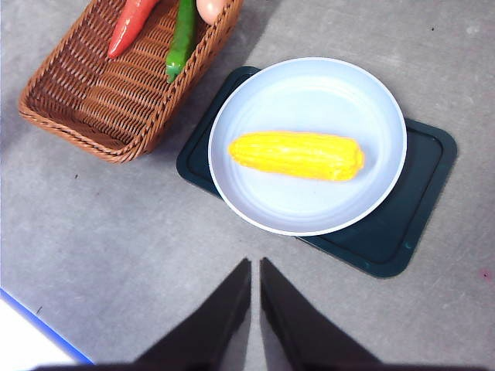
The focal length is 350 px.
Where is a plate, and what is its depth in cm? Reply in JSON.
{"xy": [327, 96], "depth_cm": 38.9}
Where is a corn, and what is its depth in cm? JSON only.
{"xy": [303, 154], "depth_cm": 32.8}
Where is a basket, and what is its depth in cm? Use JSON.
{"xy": [112, 107], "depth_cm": 44.8}
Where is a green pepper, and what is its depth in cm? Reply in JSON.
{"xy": [182, 40], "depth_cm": 42.7}
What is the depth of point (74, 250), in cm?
39.8
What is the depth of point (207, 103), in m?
0.433
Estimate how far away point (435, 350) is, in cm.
29.4
